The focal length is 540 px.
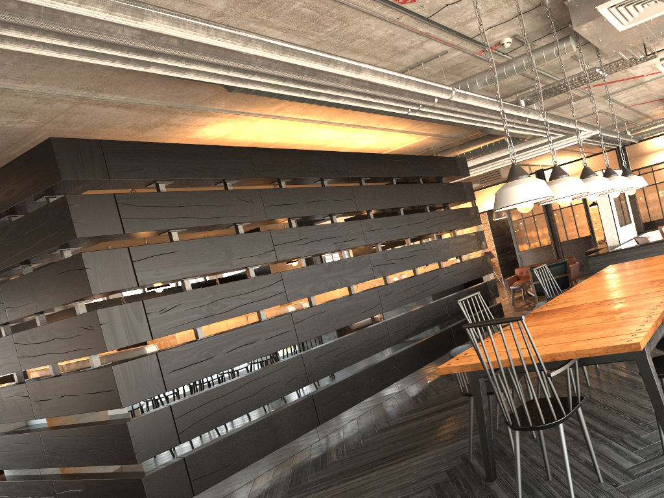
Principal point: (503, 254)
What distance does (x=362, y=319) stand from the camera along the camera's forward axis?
5.67 m

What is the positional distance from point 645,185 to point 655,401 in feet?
9.79

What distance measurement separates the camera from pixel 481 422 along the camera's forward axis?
3.19 m

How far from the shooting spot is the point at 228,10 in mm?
3191

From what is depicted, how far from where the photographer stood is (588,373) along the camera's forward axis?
497 cm

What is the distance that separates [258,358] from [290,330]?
16.4 inches

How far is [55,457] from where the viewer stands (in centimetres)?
406

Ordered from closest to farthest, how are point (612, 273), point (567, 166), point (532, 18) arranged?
1. point (532, 18)
2. point (612, 273)
3. point (567, 166)

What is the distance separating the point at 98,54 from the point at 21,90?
4.82ft

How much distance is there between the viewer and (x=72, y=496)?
13.2 ft

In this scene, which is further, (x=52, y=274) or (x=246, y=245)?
(x=246, y=245)

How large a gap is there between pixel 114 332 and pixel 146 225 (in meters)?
0.80

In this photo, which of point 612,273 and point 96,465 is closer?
point 96,465

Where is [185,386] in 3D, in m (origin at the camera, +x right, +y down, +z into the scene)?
(-2.35, 0.98, 4.00)

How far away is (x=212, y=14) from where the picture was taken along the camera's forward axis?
126 inches

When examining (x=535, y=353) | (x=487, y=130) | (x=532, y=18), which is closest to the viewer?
(x=535, y=353)

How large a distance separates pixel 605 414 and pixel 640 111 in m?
7.65

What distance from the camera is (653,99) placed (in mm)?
9349

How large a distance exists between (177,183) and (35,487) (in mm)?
2638

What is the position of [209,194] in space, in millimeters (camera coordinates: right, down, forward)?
(-2406, -494, 4423)

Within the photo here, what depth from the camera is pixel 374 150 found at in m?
7.90

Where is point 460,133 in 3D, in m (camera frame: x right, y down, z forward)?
(-0.66, -1.84, 8.19)

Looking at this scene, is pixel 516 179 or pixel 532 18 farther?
pixel 532 18
